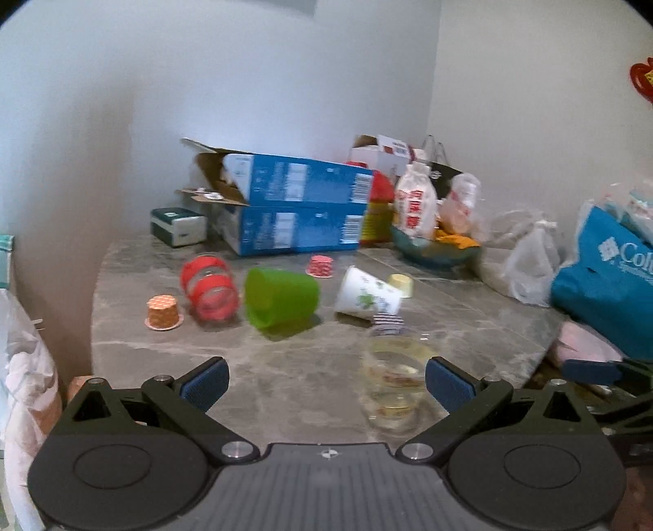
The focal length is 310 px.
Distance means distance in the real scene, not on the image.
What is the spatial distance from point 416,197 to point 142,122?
670 millimetres

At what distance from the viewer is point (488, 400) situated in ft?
0.26

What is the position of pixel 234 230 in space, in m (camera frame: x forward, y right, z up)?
(0.586, -0.185, 0.120)

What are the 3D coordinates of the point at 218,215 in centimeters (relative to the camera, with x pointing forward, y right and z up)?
(65.9, -25.0, 17.3)

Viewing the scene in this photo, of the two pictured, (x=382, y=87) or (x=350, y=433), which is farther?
(x=382, y=87)

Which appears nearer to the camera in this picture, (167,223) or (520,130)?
(167,223)

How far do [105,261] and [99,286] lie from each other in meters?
0.12

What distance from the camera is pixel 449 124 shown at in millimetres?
994

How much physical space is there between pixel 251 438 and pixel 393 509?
20.7 centimetres

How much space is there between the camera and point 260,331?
0.36 m

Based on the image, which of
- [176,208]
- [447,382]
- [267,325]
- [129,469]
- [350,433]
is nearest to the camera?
[129,469]

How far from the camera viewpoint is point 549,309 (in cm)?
57.7

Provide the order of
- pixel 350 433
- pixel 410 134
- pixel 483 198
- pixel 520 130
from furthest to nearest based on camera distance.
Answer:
pixel 410 134
pixel 483 198
pixel 520 130
pixel 350 433

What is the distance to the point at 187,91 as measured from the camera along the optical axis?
1.847ft

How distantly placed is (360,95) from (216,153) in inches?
20.54

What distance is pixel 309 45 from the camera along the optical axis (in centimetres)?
67.4

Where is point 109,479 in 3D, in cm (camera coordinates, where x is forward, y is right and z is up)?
(4.0, -4.3, -3.7)

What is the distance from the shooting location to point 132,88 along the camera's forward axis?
0.48 metres

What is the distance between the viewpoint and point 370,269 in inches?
24.43

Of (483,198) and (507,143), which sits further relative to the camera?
(483,198)

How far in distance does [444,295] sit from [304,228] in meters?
0.32

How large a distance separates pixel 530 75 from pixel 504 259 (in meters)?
0.73

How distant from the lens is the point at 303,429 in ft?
0.78
